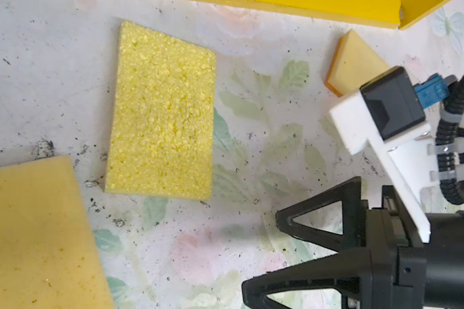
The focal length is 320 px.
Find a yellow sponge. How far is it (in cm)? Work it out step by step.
Pixel: (159, 161)
Opposite edges: (157, 195), (169, 36)
Size in pixels = √((169 - 157)² + (195 - 36)²) = 159 px
True size ≈ 12.0 cm
Depth = focal length × true size / size in pixels = 320 × 12.0 / 159 = 24.2 cm
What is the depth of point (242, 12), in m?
0.318
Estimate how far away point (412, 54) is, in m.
0.465
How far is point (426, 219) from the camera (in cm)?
18.8
